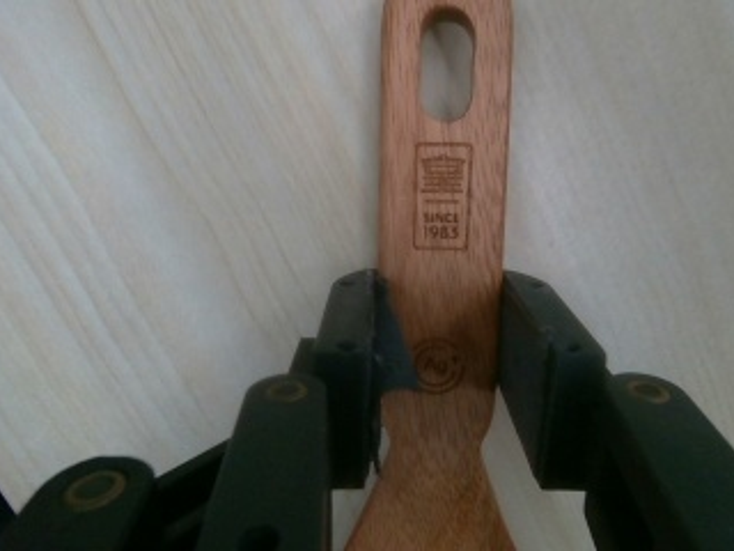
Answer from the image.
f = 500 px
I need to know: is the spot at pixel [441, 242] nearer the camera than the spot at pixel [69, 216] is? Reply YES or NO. YES.
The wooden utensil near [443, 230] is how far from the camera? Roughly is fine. Roughly 9 cm.
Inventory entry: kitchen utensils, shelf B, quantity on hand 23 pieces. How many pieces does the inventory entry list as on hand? The entry lists 23 pieces on hand.
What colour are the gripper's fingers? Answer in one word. Black
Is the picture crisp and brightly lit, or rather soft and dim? The picture is rather soft and a bit dim, with dark shadows on the gripper.
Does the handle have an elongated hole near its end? Yes, there is an elongated hole near the top end of the handle.
